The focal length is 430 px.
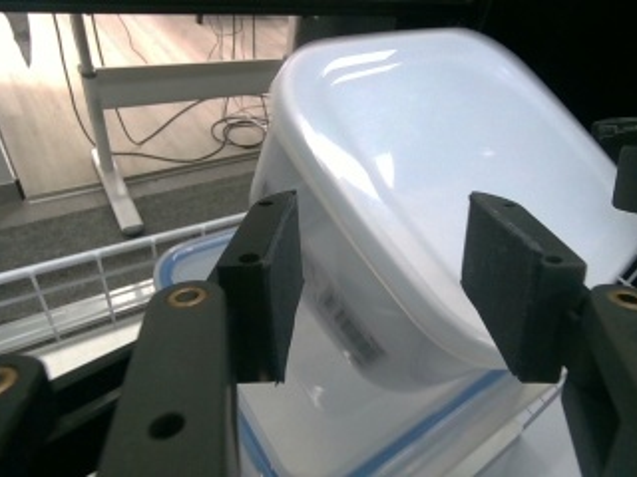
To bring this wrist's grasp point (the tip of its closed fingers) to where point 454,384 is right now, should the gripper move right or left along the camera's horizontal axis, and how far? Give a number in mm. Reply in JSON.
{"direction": "right", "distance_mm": 32}

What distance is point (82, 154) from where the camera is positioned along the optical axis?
5.708ft

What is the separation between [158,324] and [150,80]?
1603 millimetres

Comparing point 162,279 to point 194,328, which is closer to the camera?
point 194,328

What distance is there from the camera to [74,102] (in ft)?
6.514

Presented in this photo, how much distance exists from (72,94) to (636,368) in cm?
237.2

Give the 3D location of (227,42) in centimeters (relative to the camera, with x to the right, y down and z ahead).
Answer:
(-46.1, -100.9, 224.9)

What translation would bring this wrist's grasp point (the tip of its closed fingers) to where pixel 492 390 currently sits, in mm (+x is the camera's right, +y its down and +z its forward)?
(49, 54, 53)

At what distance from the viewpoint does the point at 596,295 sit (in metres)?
0.071

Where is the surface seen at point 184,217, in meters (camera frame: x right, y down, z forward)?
(-0.470, -0.074, 1.563)

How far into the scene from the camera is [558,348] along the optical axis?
0.079 m

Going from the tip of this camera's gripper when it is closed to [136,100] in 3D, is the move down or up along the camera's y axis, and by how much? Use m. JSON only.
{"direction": "up", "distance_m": 0.477}

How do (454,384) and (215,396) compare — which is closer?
(215,396)

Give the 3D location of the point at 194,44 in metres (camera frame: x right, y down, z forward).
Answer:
(-0.631, -0.993, 2.248)

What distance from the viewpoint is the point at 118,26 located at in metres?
2.265

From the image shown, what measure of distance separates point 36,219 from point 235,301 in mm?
1619

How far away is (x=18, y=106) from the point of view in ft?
6.304

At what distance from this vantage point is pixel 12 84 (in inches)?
80.43

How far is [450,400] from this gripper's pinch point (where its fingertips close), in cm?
7.4

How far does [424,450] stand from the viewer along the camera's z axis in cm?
14.5

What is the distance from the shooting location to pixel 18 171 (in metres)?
1.600

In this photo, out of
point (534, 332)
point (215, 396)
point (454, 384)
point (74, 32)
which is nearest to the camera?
point (215, 396)

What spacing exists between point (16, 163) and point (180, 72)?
0.693 meters

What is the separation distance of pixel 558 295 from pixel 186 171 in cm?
181.2

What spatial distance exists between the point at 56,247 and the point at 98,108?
47.5 cm

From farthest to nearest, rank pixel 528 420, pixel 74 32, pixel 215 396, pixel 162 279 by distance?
pixel 74 32 > pixel 528 420 > pixel 162 279 > pixel 215 396

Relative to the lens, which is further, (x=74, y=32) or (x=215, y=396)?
(x=74, y=32)
